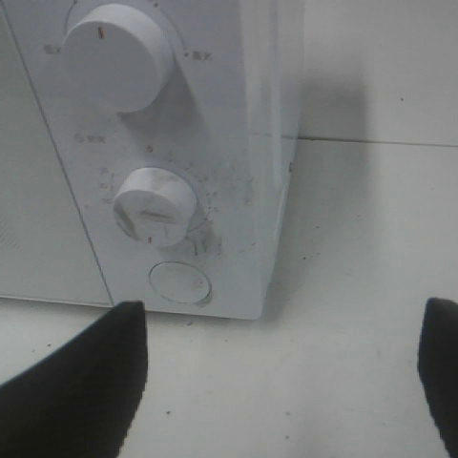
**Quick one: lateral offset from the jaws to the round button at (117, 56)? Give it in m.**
Left 0.058 metres.

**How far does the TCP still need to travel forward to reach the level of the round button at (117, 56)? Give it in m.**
0.082 metres.

